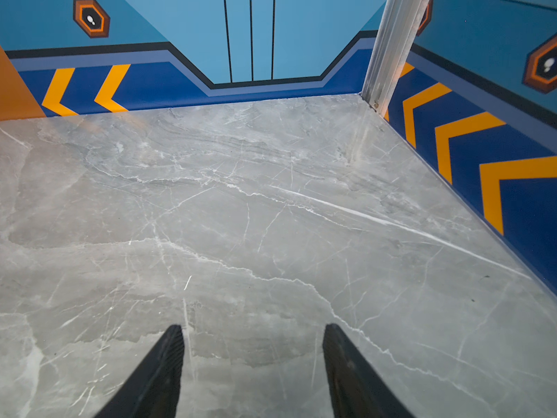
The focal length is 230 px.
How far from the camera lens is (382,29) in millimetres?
409

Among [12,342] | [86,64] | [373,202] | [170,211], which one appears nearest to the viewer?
[12,342]

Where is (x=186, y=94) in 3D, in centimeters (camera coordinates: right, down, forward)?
(-16.3, -18.8, 39.4)

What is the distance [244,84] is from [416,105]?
28.2cm

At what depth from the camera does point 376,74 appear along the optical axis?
0.439 metres

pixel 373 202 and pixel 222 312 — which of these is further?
pixel 373 202

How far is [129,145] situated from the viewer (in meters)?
0.295

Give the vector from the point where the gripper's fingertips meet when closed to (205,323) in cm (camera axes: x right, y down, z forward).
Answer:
(-4.4, 2.9, 7.1)

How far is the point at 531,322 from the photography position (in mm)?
184

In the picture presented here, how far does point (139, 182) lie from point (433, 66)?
421 mm

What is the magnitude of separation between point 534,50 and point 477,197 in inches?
5.81

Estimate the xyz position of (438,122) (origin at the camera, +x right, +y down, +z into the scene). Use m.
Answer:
(0.226, -0.117, 0.352)

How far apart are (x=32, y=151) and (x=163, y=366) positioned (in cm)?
37.5

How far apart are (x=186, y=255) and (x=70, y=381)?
0.331ft

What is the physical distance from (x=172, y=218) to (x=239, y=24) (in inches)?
12.13

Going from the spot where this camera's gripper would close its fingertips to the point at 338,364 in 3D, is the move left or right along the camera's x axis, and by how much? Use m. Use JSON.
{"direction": "right", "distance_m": 0.029}

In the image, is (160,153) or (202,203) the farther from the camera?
(160,153)

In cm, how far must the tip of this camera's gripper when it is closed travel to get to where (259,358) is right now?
7.5

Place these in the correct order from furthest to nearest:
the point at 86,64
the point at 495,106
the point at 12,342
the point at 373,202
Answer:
the point at 86,64 > the point at 495,106 > the point at 373,202 > the point at 12,342

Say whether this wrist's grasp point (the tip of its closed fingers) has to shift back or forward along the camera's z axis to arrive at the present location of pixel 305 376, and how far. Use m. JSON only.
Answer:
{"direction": "forward", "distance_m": 0.057}

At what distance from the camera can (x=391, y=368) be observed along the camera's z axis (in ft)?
0.520

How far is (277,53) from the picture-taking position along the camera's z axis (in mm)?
392

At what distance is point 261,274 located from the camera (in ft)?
0.630

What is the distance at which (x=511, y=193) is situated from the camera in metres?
0.277

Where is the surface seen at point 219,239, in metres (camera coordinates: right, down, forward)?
(-0.055, 0.026, 0.210)

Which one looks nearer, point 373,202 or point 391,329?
point 391,329

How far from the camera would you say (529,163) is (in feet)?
0.848
